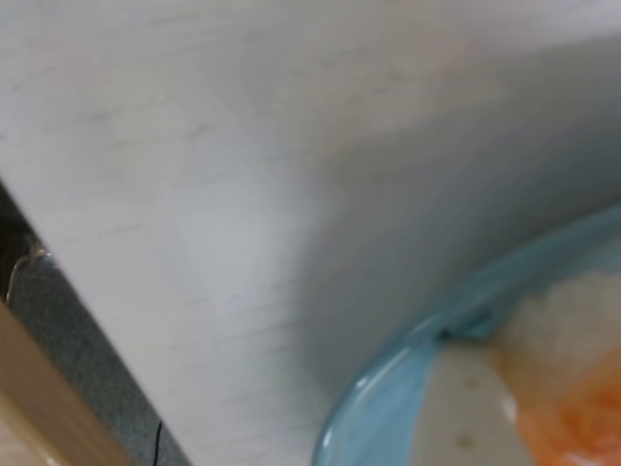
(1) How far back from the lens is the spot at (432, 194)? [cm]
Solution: Approximately 13.9 centimeters
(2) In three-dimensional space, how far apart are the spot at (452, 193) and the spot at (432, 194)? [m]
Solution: Approximately 0.004 meters
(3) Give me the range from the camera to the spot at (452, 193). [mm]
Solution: Approximately 139 millimeters
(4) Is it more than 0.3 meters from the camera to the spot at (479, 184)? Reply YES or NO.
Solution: NO
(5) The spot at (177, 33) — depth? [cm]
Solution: Approximately 11.8 centimeters
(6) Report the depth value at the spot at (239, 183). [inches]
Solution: Approximately 5.3 inches
